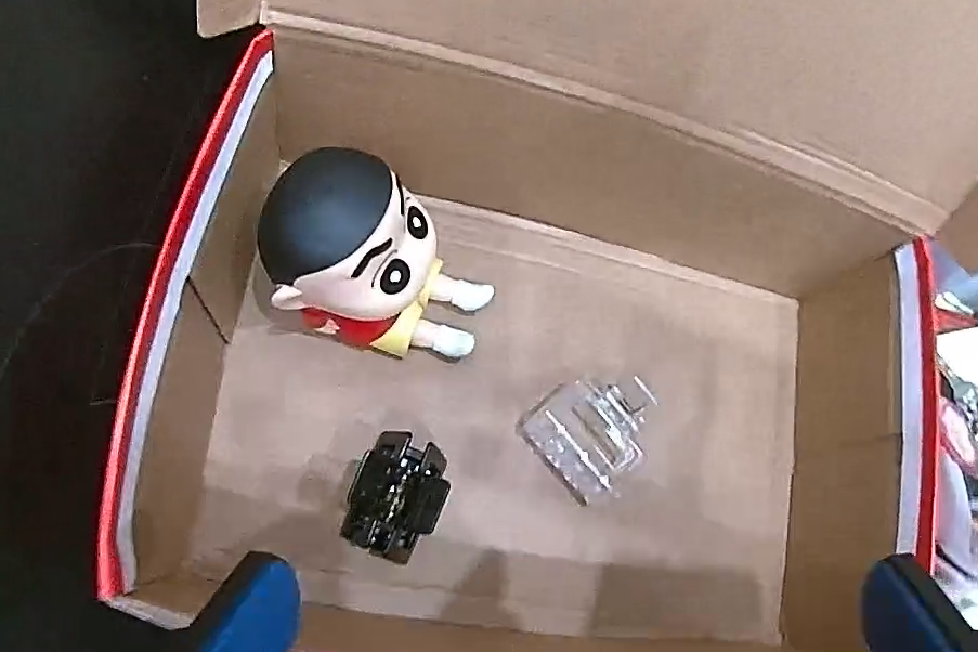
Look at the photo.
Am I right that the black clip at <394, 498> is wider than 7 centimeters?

No

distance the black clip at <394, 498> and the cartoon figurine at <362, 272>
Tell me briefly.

Close to 8.6 centimeters.

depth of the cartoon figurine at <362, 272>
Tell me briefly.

Maybe 23.1 centimeters.

